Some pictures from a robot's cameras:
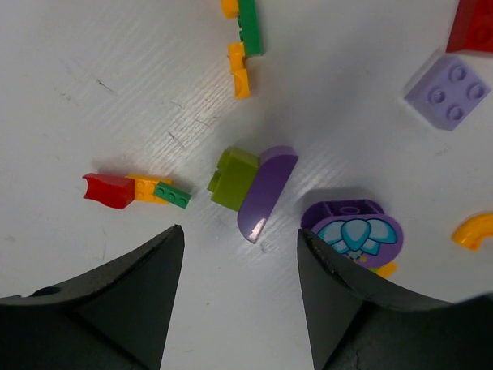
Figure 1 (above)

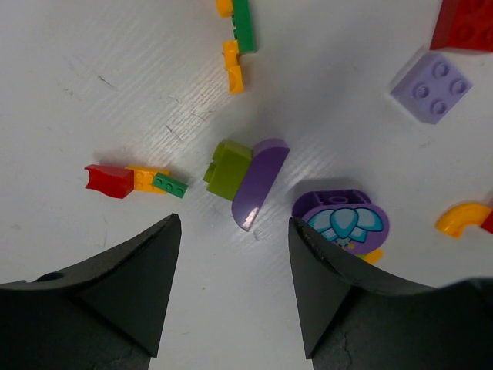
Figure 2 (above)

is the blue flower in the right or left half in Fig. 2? right
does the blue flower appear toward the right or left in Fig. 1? right
